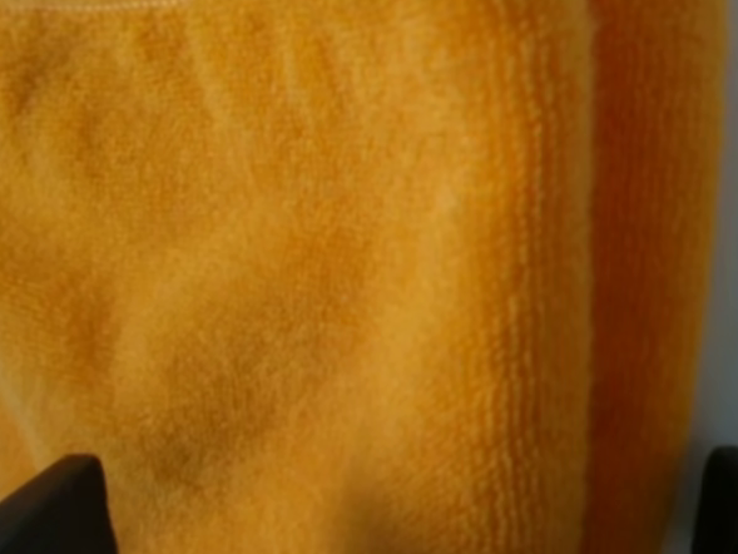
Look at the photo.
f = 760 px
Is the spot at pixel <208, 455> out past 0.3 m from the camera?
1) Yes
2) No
2
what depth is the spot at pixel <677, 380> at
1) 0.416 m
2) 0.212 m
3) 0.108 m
3
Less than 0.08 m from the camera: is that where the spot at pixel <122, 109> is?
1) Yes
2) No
2
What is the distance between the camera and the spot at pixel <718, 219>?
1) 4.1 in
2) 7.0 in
1
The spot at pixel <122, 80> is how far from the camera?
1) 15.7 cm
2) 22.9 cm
1
